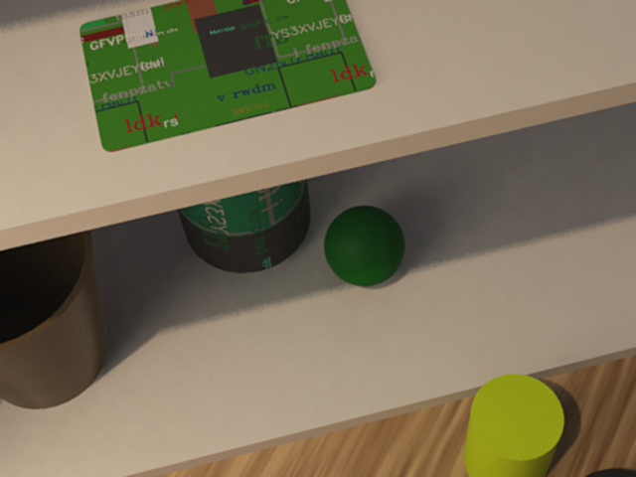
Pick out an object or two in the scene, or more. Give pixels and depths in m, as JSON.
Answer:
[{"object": "cylinder", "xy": [513, 428], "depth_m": 0.444}]

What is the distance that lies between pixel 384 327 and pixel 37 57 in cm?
23.8

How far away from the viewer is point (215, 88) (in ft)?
1.077

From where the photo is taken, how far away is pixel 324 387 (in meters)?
0.502

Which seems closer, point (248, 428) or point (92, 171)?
point (92, 171)

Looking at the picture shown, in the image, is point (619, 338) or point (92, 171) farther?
point (619, 338)

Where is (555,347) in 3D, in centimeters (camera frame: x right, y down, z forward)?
(11.3, 5.2, 50.6)

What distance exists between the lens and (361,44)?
334mm

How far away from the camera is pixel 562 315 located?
51.5 cm

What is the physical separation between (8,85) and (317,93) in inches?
3.87

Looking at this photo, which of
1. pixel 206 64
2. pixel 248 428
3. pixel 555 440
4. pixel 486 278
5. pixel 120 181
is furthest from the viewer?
pixel 486 278

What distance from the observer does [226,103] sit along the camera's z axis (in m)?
0.325

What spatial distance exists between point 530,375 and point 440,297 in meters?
0.058

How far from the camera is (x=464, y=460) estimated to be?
488 mm

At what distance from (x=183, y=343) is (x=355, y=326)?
85mm

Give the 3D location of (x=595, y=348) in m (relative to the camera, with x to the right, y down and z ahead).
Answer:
(0.132, 0.052, 0.505)

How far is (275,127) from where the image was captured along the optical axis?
1.051 ft

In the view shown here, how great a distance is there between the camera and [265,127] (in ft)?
1.051
